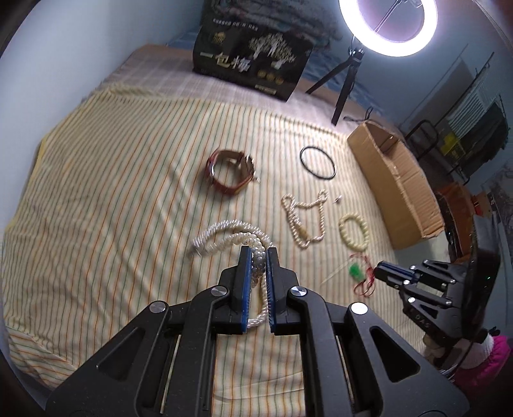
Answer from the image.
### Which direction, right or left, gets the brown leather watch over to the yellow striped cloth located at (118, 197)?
Left

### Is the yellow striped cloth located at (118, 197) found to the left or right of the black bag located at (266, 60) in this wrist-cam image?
Left

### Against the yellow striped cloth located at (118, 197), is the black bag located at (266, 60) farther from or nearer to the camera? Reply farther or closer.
Farther

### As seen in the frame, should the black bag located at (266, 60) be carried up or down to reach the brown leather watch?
Down

